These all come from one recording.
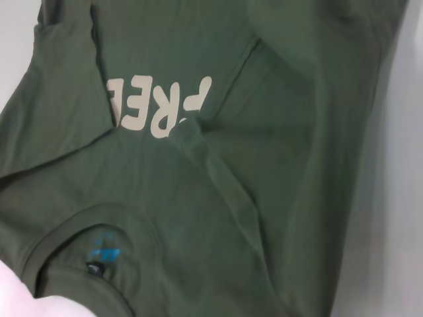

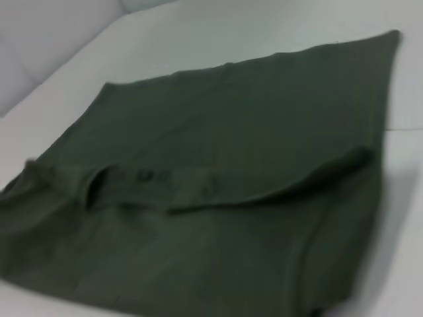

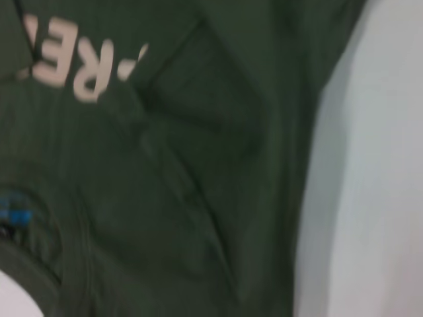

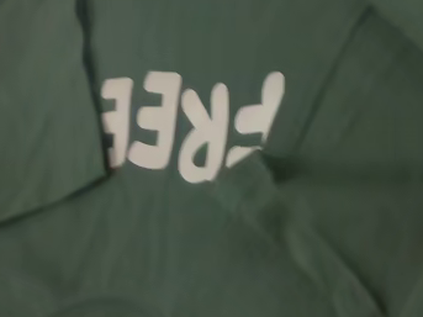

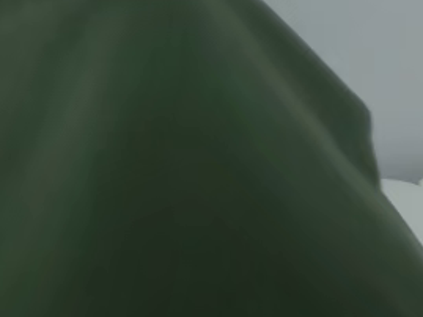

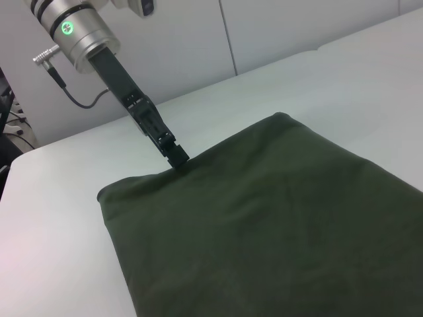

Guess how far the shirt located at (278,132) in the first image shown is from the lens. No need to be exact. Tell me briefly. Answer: It's roughly 11 inches from the lens.
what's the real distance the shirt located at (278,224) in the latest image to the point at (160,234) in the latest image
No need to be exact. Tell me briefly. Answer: Just about 4 inches.
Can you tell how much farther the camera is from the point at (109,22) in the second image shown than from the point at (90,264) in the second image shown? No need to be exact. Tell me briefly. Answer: Roughly 31 inches.
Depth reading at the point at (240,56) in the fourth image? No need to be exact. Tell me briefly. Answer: 15 inches.
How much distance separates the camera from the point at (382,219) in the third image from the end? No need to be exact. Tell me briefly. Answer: Close to 11 inches.
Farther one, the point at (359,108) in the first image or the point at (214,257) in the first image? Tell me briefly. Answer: The point at (214,257) in the first image is the farther one.
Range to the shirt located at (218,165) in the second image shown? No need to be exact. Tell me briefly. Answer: It's 18 inches away.
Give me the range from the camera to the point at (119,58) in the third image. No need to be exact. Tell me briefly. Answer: Estimated at 13 inches.
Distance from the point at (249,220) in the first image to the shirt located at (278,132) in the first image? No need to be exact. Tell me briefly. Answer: Looks like 3 inches.
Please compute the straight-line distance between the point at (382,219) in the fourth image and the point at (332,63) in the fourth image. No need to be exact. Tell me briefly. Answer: Somewhere around 3 inches.
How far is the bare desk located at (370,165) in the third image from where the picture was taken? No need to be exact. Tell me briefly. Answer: The camera is 10 inches from the bare desk located at (370,165) in the third image.
